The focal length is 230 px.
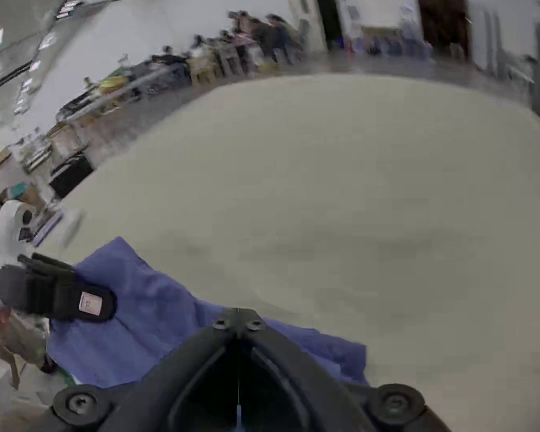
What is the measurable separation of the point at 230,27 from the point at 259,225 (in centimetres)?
780.5

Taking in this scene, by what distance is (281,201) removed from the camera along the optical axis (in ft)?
1.33

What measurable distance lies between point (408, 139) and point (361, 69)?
4.09m

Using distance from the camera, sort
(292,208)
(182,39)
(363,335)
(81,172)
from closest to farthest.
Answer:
(363,335) < (292,208) < (81,172) < (182,39)

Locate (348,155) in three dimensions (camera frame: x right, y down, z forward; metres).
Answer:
(0.174, -0.129, 0.473)

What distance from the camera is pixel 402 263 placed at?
27.6cm

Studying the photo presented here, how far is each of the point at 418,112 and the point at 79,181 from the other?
6.843ft

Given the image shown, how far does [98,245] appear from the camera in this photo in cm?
40.9

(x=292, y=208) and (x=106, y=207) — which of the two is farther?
(x=106, y=207)

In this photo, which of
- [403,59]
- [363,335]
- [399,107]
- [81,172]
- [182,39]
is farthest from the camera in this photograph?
[182,39]

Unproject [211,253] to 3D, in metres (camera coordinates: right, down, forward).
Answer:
(-0.091, 0.060, 0.348)

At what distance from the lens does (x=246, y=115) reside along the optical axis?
78.1 cm

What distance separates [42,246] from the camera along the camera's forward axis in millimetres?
447

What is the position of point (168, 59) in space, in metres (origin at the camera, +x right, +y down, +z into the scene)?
(-2.424, -3.973, 4.439)

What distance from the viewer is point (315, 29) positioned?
4970 mm

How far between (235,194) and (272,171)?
0.10 metres

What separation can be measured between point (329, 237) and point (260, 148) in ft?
1.09

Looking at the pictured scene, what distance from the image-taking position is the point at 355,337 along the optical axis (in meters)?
0.22

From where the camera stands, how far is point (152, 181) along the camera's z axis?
1.860 ft

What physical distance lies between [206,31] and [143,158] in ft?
25.69

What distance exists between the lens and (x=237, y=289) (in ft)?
0.97

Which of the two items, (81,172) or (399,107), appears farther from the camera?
(81,172)

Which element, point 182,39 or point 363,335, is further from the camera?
point 182,39
